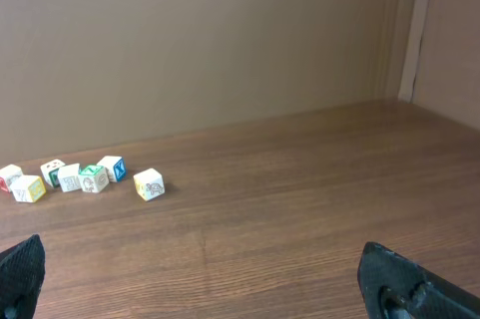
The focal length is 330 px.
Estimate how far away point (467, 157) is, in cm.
45.8
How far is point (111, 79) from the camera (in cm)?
57.6
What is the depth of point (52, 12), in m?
0.516
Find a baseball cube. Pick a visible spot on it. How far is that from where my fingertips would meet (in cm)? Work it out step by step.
Where the fingertips would meet: pixel (201, 257), depth ≈ 9.5 cm
Baseball cube: pixel (149, 180), depth ≈ 43.9 cm
Ahead = object depth - fingertip depth = 43.9 - 9.5 = 34.4 cm
Right of the fingertips ≈ -7.2 cm
Down from the fingertips ≈ 2.2 cm
Distance = √(ahead² + right² + down²) = √(34.4² + (-7.2)² + 2.2²) = 35.2 cm
